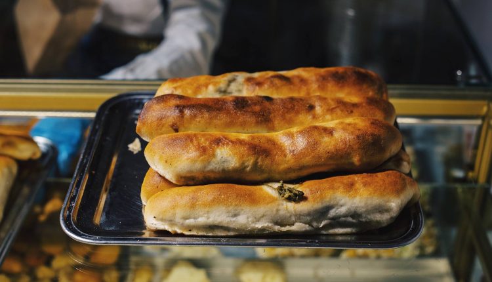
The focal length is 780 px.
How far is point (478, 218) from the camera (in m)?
0.754
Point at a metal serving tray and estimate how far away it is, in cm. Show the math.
Pixel: (123, 205)
Edge pixels: (75, 174), (414, 239)
Span in the image = sqrt((414 - 75)**2 + (239 - 174)**2) = 345 px
Actual span ~ 28.0 cm
Distance from the camera = focal length * actual span / span in the image = 780 * 28.0 / 345 = 63.3 cm
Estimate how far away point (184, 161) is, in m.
0.599
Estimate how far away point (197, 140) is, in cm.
60.7
